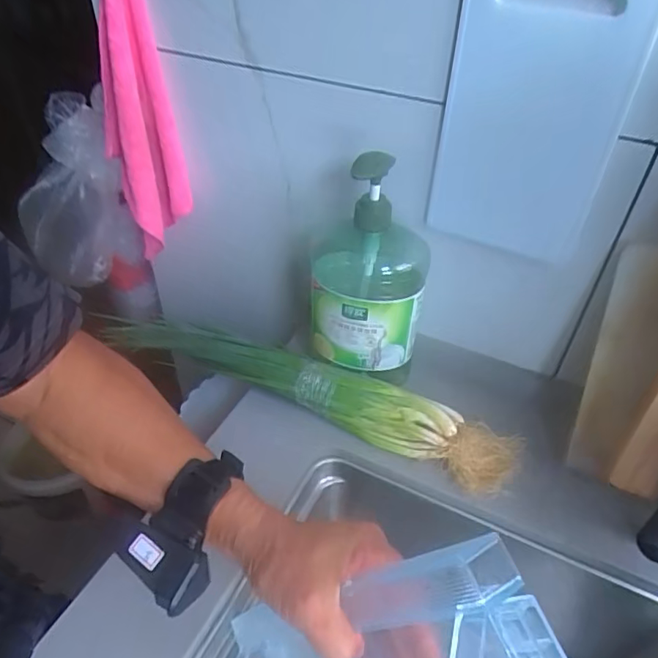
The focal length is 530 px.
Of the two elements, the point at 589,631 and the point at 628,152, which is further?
the point at 589,631

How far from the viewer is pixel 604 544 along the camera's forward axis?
49.8 centimetres

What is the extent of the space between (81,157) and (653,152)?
67.1 centimetres

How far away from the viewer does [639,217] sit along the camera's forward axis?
47.9cm

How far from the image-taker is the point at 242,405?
0.616 m

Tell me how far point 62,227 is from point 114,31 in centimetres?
27.6

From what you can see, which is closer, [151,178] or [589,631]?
[589,631]

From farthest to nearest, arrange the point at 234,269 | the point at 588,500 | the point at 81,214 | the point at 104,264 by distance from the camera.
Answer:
1. the point at 234,269
2. the point at 81,214
3. the point at 104,264
4. the point at 588,500

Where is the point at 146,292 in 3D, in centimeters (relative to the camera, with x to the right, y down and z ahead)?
(-31.7, -6.3, 92.2)

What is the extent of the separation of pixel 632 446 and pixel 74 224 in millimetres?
716

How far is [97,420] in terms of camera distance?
388 mm

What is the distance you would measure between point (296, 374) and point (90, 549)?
3.579 feet

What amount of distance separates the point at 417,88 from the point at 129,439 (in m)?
0.385

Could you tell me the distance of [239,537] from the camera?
0.360m

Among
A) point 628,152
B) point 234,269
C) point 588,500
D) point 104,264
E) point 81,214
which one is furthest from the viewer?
point 234,269

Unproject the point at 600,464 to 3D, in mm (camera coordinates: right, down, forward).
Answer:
(272, 136, 530)

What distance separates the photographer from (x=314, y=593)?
32.2 cm

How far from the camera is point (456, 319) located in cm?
69.9

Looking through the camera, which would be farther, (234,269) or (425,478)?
(234,269)

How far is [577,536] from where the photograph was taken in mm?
500

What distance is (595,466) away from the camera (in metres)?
0.532

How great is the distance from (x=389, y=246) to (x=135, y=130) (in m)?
0.349

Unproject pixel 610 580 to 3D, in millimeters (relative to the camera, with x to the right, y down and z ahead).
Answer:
(263, 235, 494)
